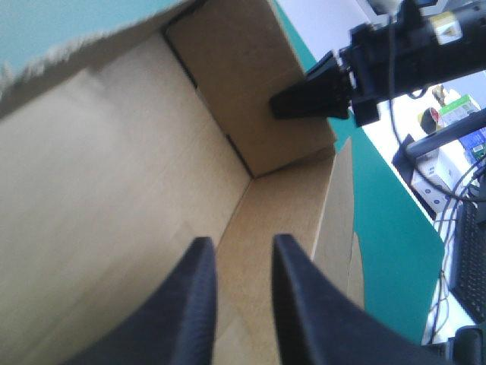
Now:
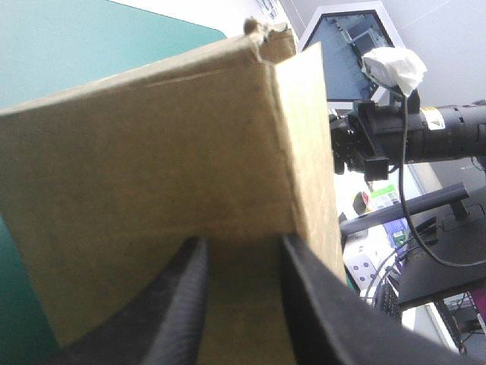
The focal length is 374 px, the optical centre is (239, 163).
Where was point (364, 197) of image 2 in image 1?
[434, 114]
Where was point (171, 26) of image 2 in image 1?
out of view
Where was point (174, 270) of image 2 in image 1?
on the gripper
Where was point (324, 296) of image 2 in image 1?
on the gripper
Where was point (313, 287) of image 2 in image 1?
on the gripper
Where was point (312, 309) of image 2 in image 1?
on the gripper
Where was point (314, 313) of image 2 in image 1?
on the gripper
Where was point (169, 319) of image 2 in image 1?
on the gripper
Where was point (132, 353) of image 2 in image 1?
on the gripper
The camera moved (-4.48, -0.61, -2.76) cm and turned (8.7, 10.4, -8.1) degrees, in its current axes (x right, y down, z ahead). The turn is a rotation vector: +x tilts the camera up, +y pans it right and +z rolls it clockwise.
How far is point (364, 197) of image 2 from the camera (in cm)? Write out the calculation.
Same point in image 1: (434, 114)
Lens distortion: small
Corrected for the turn = (434, 114) rotated by (-8.7, -10.4, 8.1) degrees = (355, 194)
Parallax in x = 355 - 364 = -9 px, too small to triangulate
Depth by eye ≈ 116.5 cm
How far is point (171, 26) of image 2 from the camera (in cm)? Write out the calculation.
Same point in image 1: out of view, so can't triangulate
Depth by eye ≈ 71.0 cm
